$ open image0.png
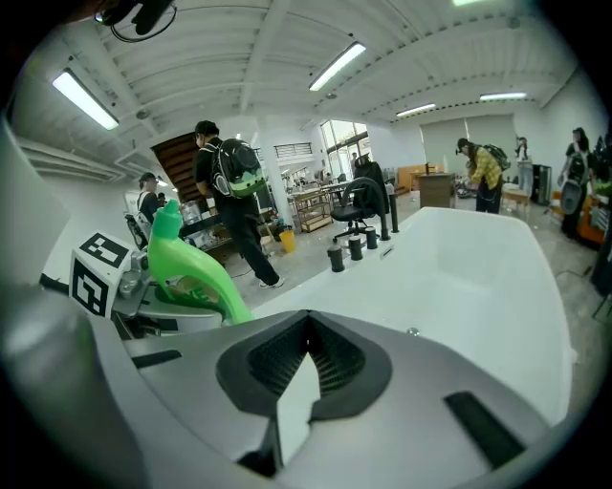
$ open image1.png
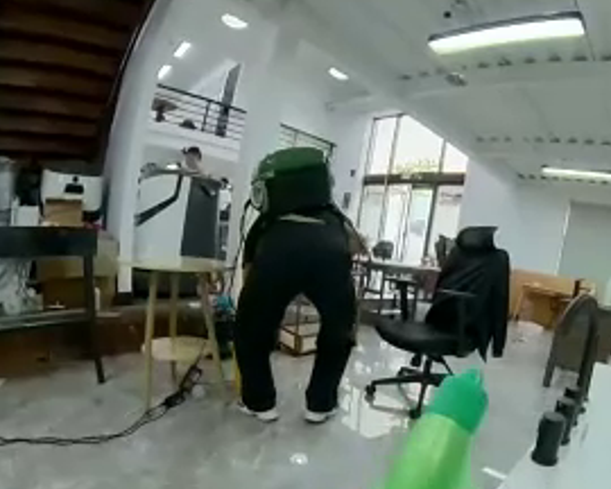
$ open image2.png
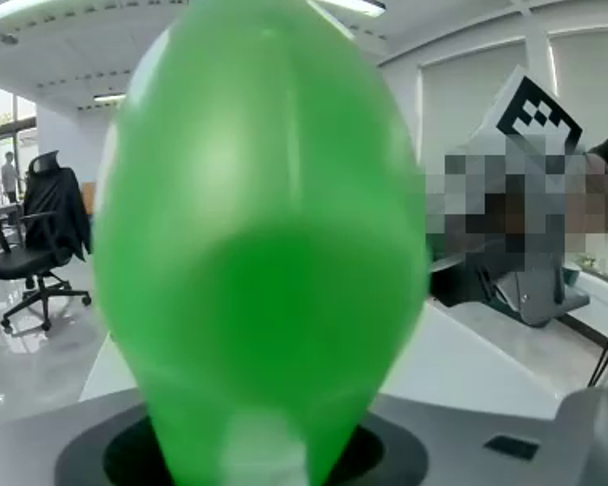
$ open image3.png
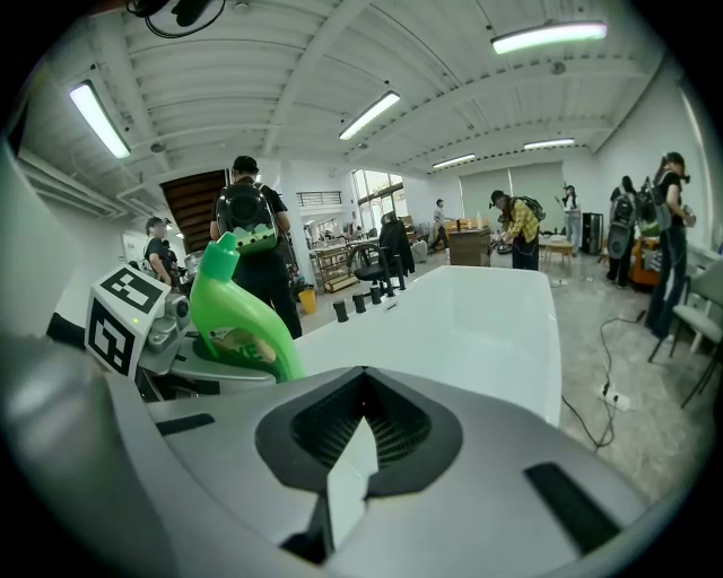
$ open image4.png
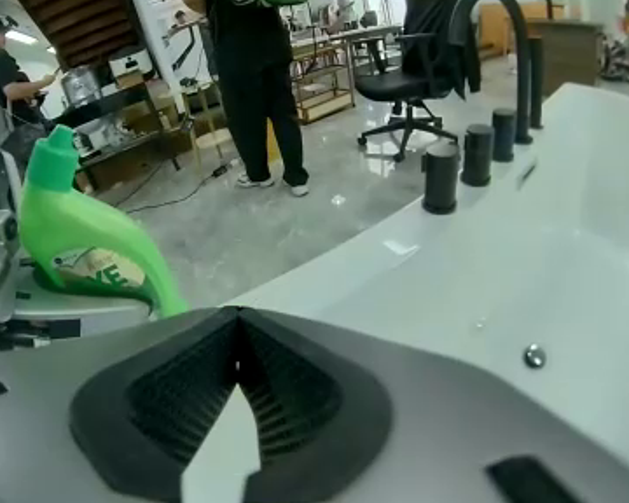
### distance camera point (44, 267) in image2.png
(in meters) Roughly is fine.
About 0.9 m from the camera.

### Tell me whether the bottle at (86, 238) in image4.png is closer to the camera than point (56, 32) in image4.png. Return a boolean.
true

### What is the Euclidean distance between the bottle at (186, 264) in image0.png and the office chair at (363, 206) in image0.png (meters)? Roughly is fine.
That's roughly 1.7 m.

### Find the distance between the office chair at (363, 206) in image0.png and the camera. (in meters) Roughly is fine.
Around 1.6 m.

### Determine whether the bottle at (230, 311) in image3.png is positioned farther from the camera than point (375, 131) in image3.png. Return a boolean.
false

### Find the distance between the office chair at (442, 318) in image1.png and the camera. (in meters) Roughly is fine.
Approximately 1.8 m.

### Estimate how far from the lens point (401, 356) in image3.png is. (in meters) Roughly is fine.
Maybe 0.8 m.

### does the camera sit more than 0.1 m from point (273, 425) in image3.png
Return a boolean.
false

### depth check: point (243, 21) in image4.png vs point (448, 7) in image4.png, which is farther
Point (448, 7) in image4.png, by depth.

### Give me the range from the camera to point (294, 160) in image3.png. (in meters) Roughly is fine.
The camera is 2.7 m from point (294, 160) in image3.png.

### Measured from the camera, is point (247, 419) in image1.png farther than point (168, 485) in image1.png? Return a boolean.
true

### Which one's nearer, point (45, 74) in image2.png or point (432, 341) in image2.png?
Point (432, 341) in image2.png is closer to the camera.

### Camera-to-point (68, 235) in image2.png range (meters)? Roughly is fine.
That's 1.1 m.

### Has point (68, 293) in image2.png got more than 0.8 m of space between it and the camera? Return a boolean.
true

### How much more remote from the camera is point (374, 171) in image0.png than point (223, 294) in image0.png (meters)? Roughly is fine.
That's about 1.3 m.

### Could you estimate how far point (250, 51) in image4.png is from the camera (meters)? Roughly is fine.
It's about 0.9 m away.

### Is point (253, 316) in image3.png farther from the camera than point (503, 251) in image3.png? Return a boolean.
false

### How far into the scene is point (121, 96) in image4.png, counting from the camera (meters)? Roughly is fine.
It's roughly 1.4 m from the lens.

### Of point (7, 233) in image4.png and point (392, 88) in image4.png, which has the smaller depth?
Pretty sure it's point (7, 233) in image4.png.

